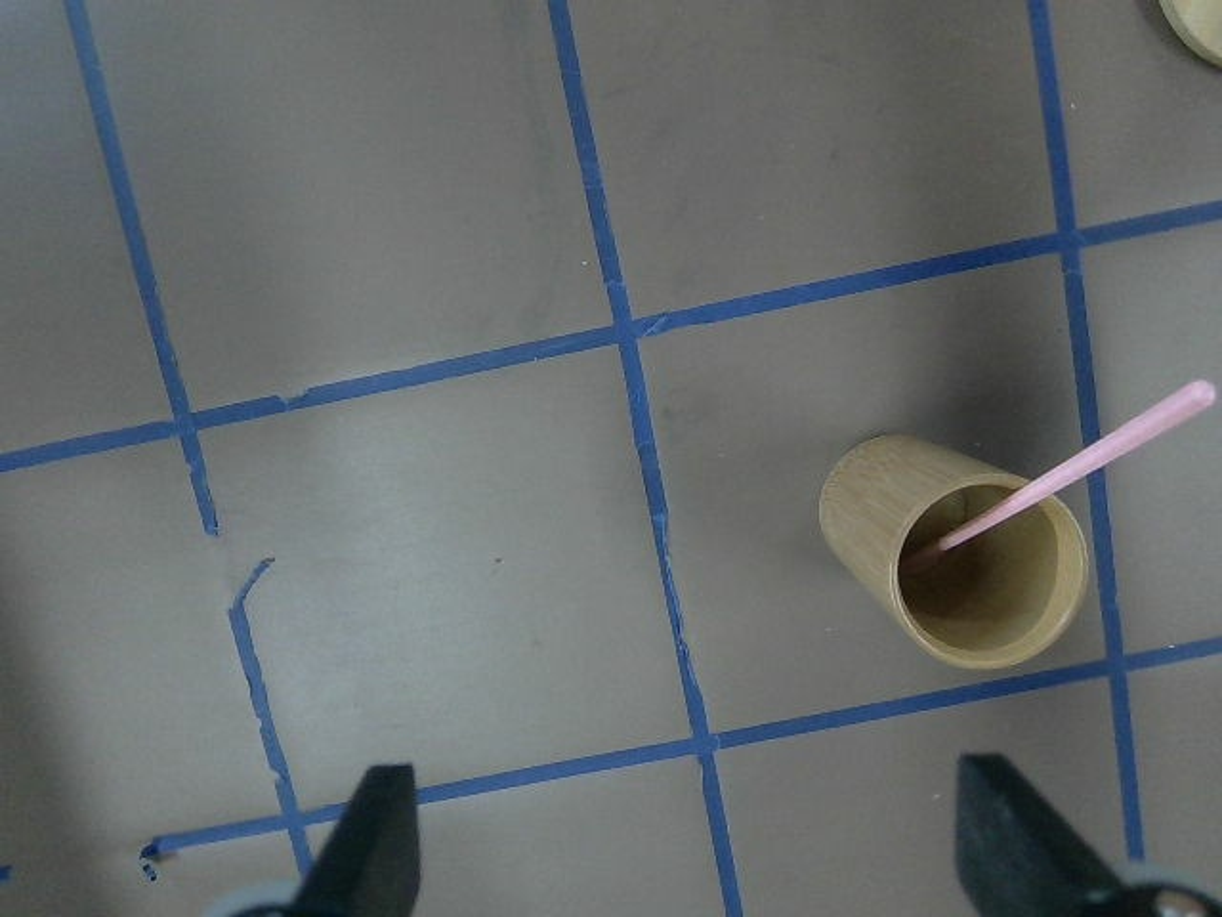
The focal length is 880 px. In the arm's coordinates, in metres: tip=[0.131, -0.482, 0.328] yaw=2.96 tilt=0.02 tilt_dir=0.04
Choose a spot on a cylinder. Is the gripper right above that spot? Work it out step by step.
Cylinder: pixel (883, 512)
Spot straight below the gripper: (651, 506)
Offset right in the image ≈ 0.100 m
Offset up in the image ≈ 0.011 m
Image right, in the arm's axes = (cos(yaw), sin(yaw)) = (cos(2.96), sin(2.96)) = (-0.984, 0.181)
Image up, in the arm's axes = (-sin(yaw), cos(yaw)) = (-0.181, -0.984)
Move = offset right × image right + offset up × image up = 0.100 × (-0.984, 0.181) + 0.011 × (-0.181, -0.984) = (-0.100, 0.007) m
New position = tip + move = (0.131, -0.482) + (-0.100, 0.007) = (0.031, -0.475) m
Length of the move = √((-0.100)² + 0.007²) = 0.100 m
Lined up (within 0.02 m)? 0.100 ≥ 0.02, so no
